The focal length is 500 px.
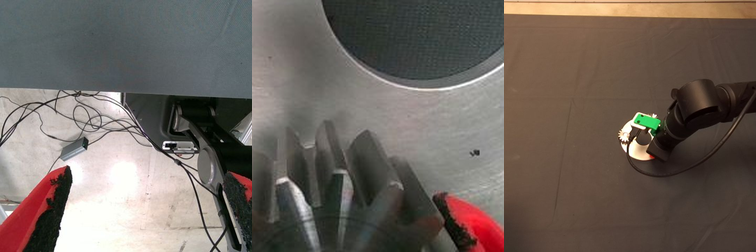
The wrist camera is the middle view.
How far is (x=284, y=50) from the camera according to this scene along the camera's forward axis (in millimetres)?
105

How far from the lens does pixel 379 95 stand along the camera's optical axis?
11.2 cm

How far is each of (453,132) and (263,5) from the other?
51 millimetres

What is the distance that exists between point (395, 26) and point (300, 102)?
1.07 inches

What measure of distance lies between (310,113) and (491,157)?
1.68 inches

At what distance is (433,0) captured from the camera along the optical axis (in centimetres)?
11.3

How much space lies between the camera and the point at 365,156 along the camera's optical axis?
0.298ft

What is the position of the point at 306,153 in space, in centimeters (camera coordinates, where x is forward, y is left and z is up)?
(9.6, 1.4, -0.5)

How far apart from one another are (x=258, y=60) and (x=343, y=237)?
0.148ft

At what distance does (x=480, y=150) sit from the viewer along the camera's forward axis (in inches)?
4.72

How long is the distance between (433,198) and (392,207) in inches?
0.94

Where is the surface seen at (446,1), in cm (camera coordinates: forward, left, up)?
(11.3, -1.5, 2.7)

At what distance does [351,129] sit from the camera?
0.370 ft

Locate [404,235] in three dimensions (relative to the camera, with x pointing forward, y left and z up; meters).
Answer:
(0.080, -0.004, -0.017)

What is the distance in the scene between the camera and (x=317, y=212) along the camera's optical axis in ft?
0.252

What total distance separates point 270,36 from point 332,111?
0.021 meters

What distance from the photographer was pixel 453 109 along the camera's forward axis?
115 millimetres

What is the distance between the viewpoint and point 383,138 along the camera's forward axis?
11.5 centimetres
